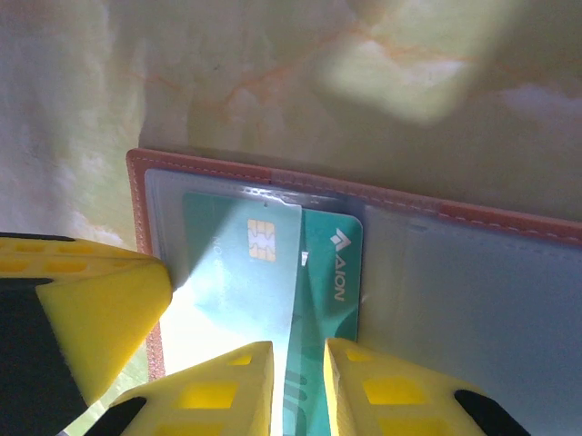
Query: depth of the gold chip seen at (262, 241)
(a) 97 millimeters
(b) 47 millimeters
Result: a
Query: The darker teal card marked AION seen at (333, 272): less than 60 millimeters from camera?
(a) No
(b) Yes
Result: a
Query: Can you tell how far the surface at (25, 29) is from the camera?
(a) 95 millimeters
(b) 191 millimeters
(c) 135 millimeters
(d) 271 millimeters
Result: c
